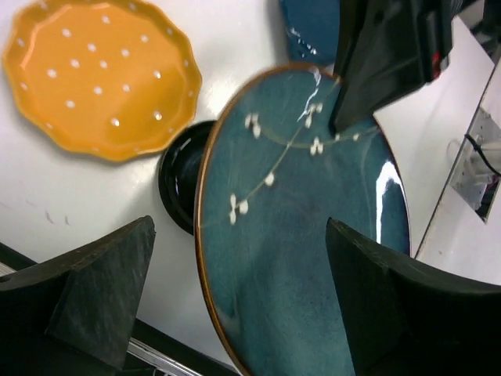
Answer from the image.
Question: Would you say the small black plate near <178, 177> is less than 50 centimeters from the gripper's fingertips?
[1] Yes
[2] No
Answer: 1

Question: Is the yellow scalloped plate near <94, 74> at a distance of less than 40 centimeters from the tips of the gripper fingers?
[1] Yes
[2] No
Answer: 1

Question: How far must the end effector move forward until its tips are level with the dark blue leaf plate near <309, 31>?
[1] 67.9 centimeters
[2] 124.0 centimeters
[3] 37.2 centimeters
[4] 20.4 centimeters
Answer: 3

